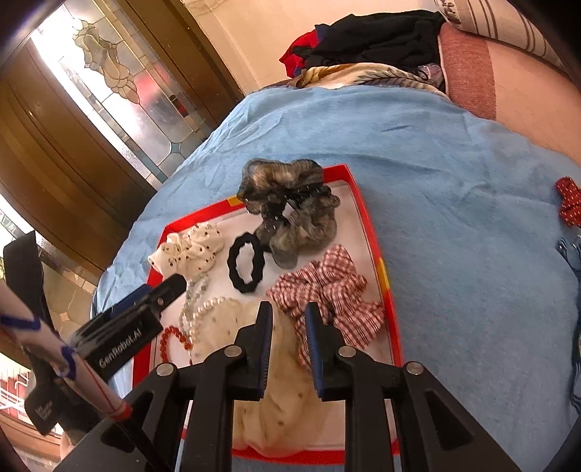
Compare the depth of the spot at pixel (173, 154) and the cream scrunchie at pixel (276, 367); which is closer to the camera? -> cream scrunchie at pixel (276, 367)
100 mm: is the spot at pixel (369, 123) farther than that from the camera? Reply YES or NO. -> YES
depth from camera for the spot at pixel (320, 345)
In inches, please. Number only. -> 3.2
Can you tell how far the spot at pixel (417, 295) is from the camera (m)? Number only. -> 0.156
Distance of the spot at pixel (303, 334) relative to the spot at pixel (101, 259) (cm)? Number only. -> 87.9
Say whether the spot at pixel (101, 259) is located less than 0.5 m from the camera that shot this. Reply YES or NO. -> NO
